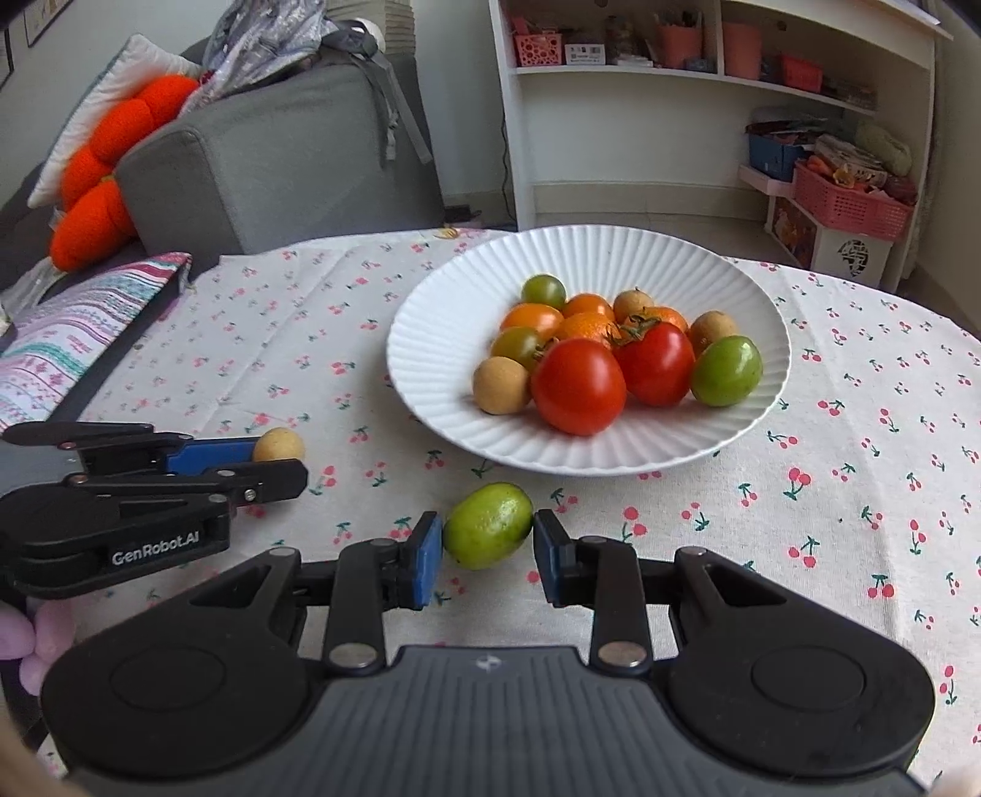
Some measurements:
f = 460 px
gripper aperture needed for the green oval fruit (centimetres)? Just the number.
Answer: 3.1
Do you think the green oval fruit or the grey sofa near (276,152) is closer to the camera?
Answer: green oval fruit
